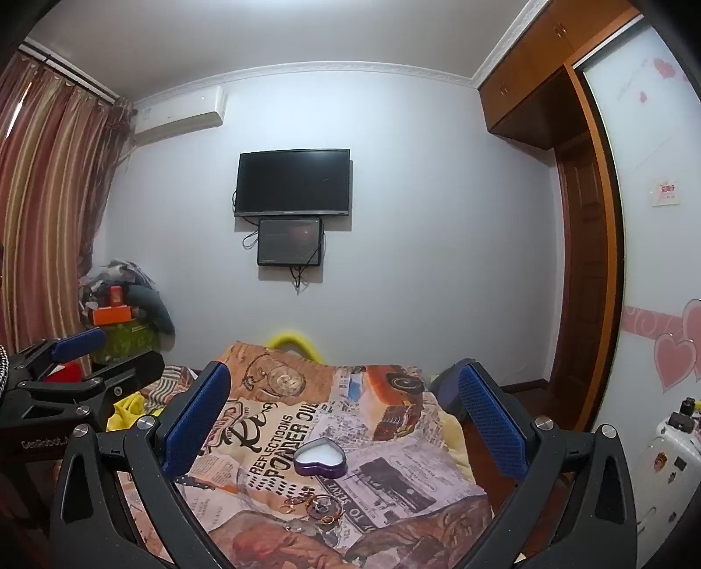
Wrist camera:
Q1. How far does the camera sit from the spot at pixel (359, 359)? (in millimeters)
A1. 1746 millimeters

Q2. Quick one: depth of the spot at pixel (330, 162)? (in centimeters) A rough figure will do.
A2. 158 centimeters

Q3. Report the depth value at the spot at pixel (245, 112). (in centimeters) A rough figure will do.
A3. 161 centimeters

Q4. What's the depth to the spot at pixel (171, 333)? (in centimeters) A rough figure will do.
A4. 172 centimeters

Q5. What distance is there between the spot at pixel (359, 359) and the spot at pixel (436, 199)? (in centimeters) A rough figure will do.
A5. 119 centimeters

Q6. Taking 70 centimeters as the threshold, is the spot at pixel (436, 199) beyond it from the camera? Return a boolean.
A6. True

